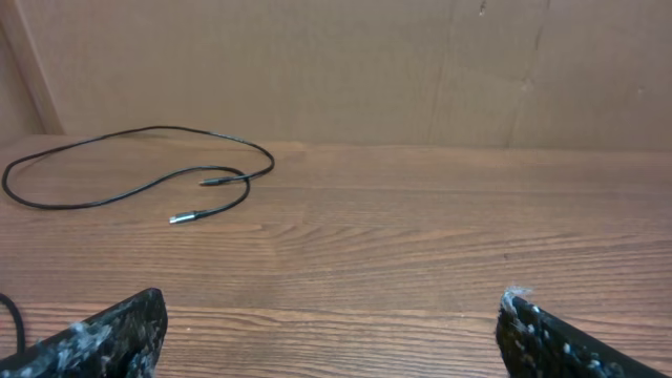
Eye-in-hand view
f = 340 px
**Question:** If you stretched a string from the surface at 44,44 straight to the surface at 68,44, how long would it be in centimeters?
**Answer:** 4.0

**Question:** How much farther off is the surface at 139,62 than the surface at 303,296 in centimeters?
**Answer:** 25.1

**Question:** Depth reading at the surface at 432,207 in centimeters?
**Answer:** 44.5

**Question:** Who's farther from the camera here, the surface at 44,44 or the surface at 275,319?
**Answer:** surface at 44,44

**Question:** Depth of the surface at 68,44 from the viewer in centimeters?
**Answer:** 55.3

**Question:** The surface at 408,300 is how far from the camera in centimeters?
**Answer:** 31.0

